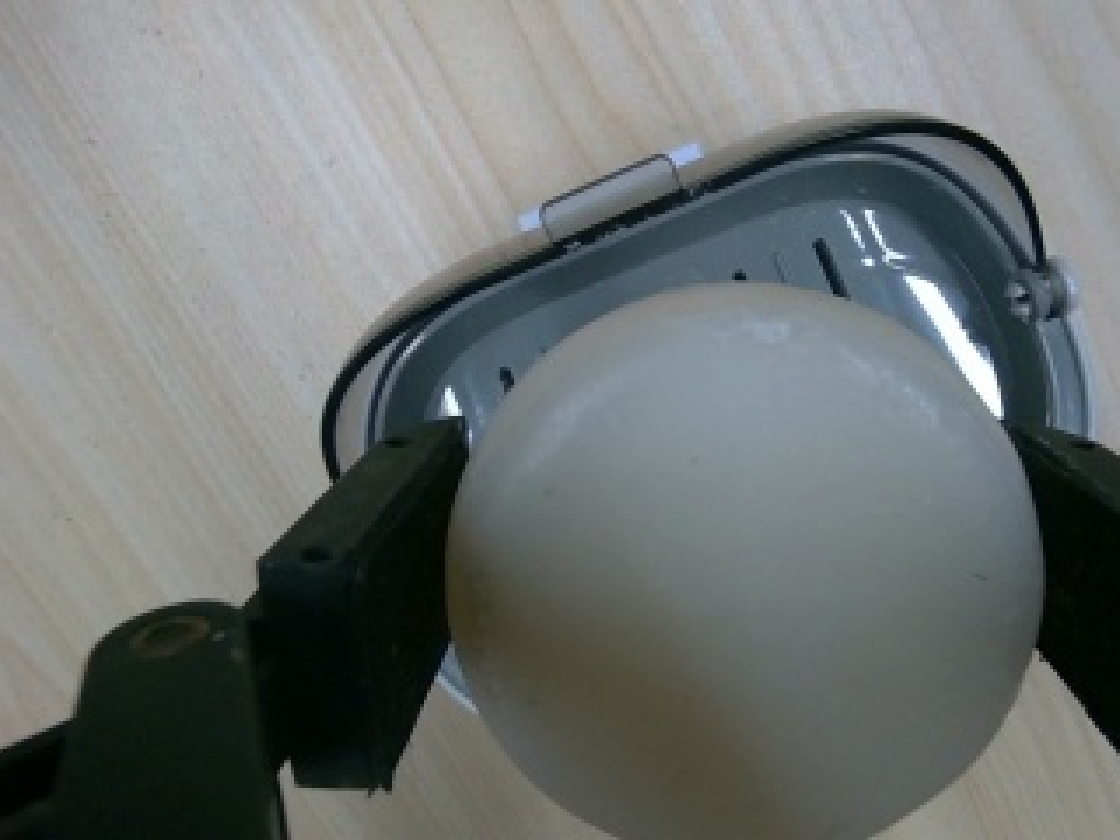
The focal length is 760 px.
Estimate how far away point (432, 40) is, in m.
0.16
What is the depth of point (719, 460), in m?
0.07
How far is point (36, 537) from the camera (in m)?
0.18
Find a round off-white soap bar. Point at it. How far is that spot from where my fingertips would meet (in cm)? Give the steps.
Where the fingertips would meet: at (723, 478), depth ≈ 11.2 cm
Round off-white soap bar: at (743, 540), depth ≈ 7.7 cm
Ahead = object depth − fingertip depth = 7.7 − 11.2 = -3.5 cm
Right of the fingertips ≈ -0.1 cm
Down from the fingertips ≈ 0.4 cm
Total distance = √(ahead² + right² + down²) = √((-3.5)² + (-0.1)² + 0.4²) = 3.5 cm
